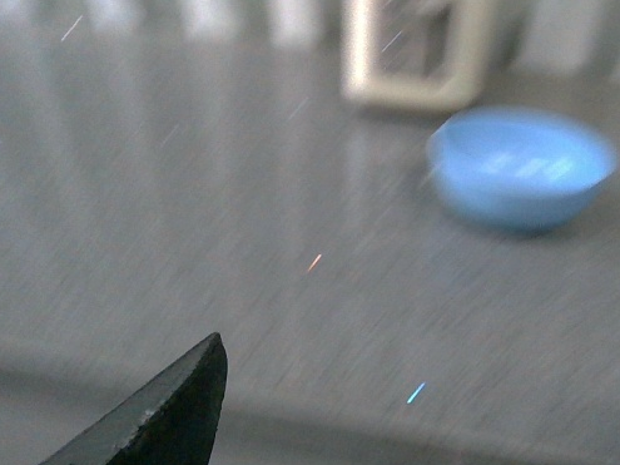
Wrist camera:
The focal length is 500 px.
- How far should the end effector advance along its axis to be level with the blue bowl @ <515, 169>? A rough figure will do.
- 0.34 metres.
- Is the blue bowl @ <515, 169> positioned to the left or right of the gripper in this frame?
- Right.
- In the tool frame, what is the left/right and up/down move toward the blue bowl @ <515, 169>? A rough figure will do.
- Right: 0.11 metres; down: 0.09 metres.
